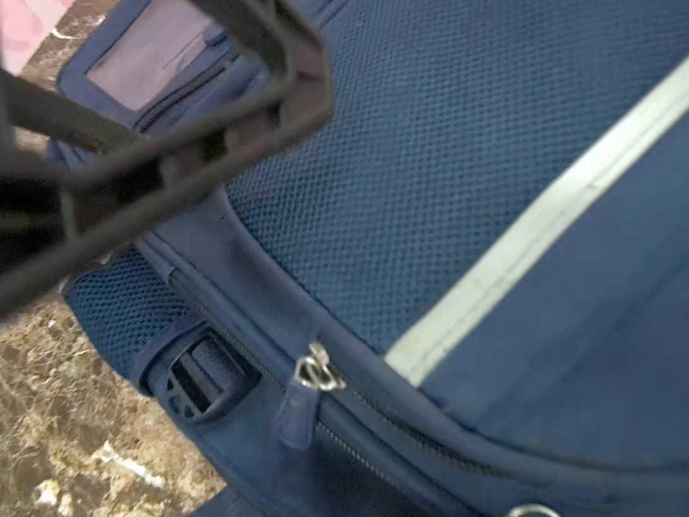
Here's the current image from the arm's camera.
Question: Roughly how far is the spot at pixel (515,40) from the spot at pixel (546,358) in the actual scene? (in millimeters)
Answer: approx. 87 mm

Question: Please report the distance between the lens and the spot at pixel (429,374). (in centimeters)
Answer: approx. 10 cm

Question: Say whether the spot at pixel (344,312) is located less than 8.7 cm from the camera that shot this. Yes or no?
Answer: no

